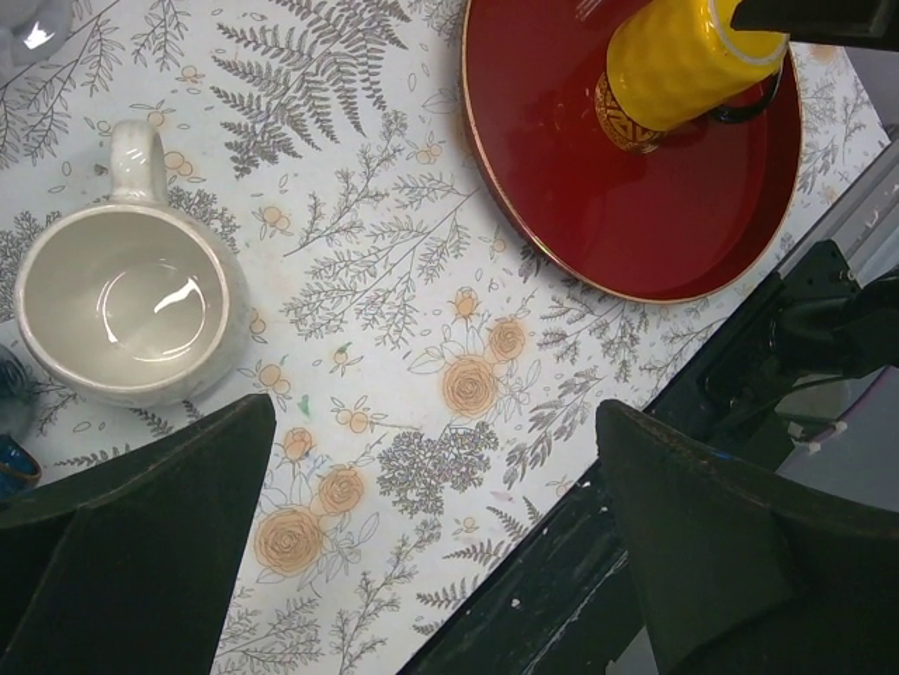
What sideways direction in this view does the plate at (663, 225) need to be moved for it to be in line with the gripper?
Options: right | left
left
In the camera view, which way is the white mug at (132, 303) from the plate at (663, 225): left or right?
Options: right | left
left
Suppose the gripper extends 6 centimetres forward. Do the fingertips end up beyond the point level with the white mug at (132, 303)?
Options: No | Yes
No
